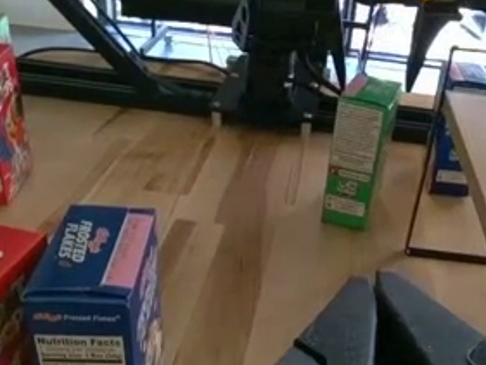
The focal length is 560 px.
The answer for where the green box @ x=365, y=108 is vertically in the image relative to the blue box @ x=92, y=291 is up.
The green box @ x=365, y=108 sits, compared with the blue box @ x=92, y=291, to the right in the photo.
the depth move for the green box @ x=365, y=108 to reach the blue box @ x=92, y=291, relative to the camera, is closer
